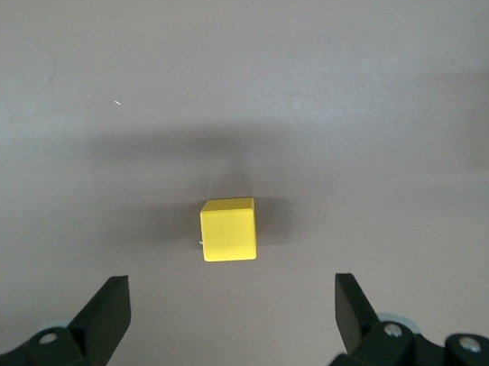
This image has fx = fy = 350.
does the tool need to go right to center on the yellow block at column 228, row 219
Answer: no
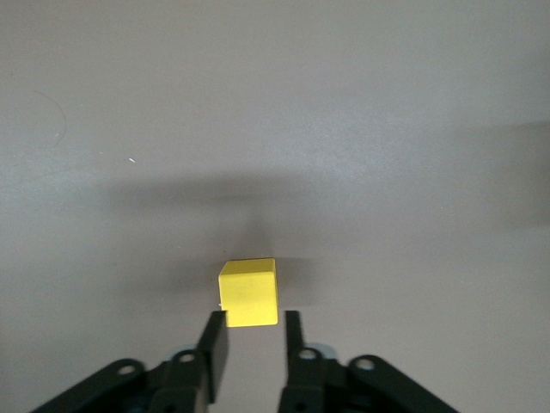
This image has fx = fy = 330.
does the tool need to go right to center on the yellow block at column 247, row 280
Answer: no
